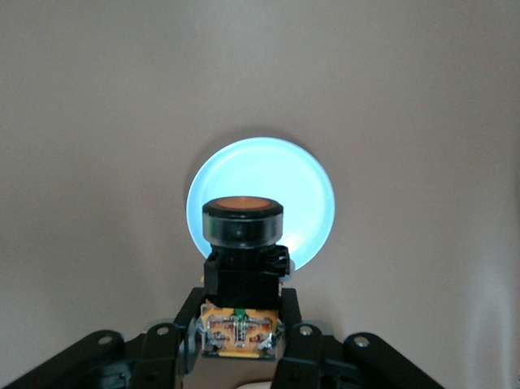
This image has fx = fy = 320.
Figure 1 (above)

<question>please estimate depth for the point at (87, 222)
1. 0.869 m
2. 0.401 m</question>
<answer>2</answer>
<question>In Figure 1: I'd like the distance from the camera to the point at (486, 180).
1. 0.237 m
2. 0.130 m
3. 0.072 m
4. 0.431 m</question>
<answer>4</answer>
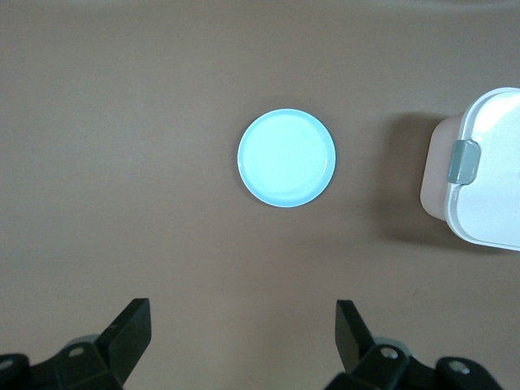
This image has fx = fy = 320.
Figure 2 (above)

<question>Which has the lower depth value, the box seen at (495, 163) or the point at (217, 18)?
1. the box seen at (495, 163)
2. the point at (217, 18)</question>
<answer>1</answer>
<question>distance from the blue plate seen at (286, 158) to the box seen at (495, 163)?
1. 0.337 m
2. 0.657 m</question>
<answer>1</answer>
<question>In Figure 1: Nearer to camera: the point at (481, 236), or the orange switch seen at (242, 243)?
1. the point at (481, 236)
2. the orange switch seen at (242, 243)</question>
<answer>2</answer>
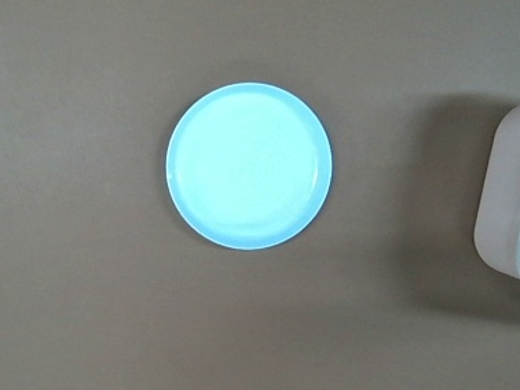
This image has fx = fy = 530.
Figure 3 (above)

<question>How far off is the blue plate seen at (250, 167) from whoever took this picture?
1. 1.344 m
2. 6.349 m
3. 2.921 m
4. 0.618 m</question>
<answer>4</answer>
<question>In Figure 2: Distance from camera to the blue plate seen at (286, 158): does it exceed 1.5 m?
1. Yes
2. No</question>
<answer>2</answer>
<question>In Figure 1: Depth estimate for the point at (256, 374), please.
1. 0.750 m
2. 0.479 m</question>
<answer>2</answer>
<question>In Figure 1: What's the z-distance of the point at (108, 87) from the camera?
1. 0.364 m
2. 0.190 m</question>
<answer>1</answer>
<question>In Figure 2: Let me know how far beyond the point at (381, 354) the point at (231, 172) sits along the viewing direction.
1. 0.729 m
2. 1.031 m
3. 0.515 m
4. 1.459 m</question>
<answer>3</answer>
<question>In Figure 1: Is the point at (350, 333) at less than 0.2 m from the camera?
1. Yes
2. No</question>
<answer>2</answer>
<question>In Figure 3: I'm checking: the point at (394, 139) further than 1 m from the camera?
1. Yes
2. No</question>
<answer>2</answer>
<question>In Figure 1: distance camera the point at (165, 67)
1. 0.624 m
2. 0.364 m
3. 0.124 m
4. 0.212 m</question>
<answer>2</answer>
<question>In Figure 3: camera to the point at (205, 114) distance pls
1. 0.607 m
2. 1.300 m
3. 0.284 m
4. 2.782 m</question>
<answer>1</answer>
